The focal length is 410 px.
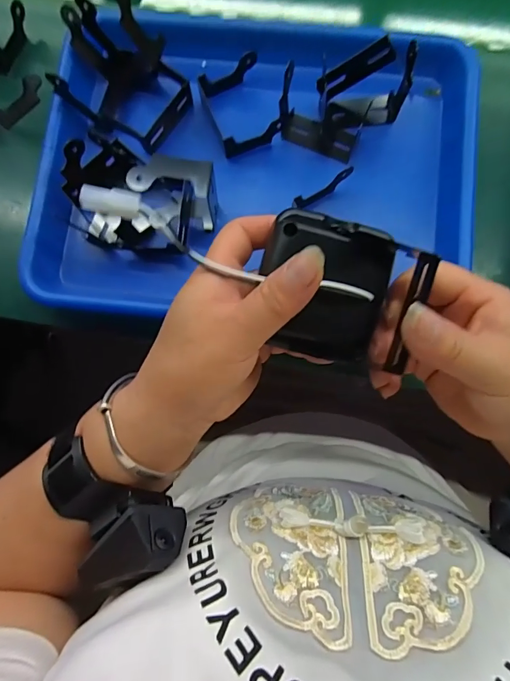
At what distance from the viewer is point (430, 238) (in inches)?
12.59

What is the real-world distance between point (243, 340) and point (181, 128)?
238mm

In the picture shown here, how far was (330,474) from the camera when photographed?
0.32m

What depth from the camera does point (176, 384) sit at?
7.51 inches

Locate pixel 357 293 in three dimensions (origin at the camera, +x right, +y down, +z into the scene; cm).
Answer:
(5.0, -2.3, 19.9)

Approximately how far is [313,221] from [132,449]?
0.483 ft

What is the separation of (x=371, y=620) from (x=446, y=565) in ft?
0.16

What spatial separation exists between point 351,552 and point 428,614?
4.3 cm

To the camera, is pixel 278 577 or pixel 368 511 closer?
pixel 278 577

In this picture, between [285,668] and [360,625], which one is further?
[360,625]

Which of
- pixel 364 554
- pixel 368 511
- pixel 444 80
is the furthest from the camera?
pixel 444 80

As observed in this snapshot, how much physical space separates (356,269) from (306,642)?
172 mm

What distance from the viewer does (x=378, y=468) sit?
34.1 cm

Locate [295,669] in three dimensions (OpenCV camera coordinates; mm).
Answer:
(17, 134, 168)

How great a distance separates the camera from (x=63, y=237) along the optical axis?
0.33 metres

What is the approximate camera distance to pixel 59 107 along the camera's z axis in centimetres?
32.1

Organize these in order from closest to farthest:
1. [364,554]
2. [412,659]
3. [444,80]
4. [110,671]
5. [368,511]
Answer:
[110,671] → [412,659] → [364,554] → [368,511] → [444,80]

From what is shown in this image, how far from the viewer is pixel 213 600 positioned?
0.592ft

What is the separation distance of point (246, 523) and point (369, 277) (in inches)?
5.78

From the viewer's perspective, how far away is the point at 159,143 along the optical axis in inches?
13.05

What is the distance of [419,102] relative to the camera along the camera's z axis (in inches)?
13.32

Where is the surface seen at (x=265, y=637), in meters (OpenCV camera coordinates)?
(0.004, 0.126, 0.174)

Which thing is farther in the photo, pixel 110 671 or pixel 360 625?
pixel 360 625
